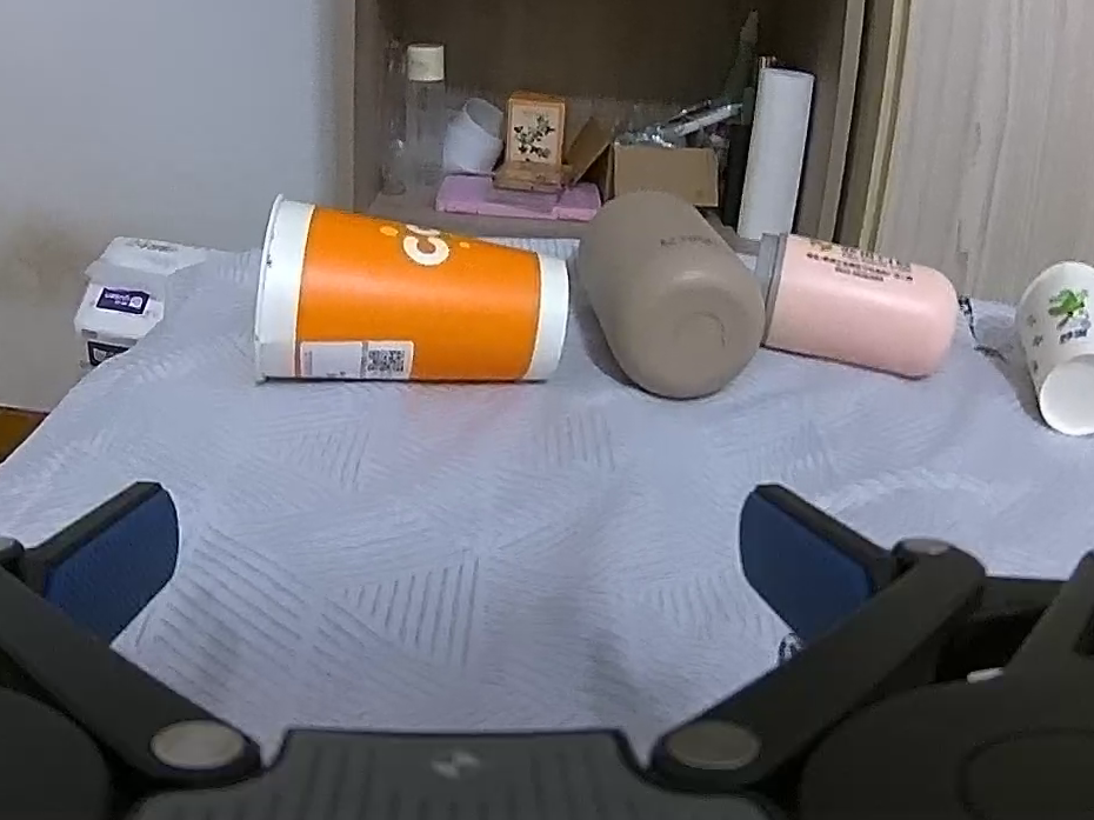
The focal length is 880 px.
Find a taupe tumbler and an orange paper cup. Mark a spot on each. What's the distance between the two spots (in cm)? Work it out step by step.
Taupe tumbler: pixel (668, 314), depth ≈ 39.0 cm
Orange paper cup: pixel (409, 314), depth ≈ 38.8 cm
Offset in the image plane ≈ 11.7 cm
Depth offset = 39.0 - 38.8 = 0.2 cm
Distance = √(offset in the image plane² + depth offset²) = √(11.7² + 0.2²) = 11.7 cm
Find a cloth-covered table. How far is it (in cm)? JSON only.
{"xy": [473, 500], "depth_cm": 33.1}
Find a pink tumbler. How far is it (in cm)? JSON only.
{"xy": [864, 305], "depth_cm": 42.3}
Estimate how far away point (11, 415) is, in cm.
146.6
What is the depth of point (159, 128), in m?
1.256
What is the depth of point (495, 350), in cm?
40.0
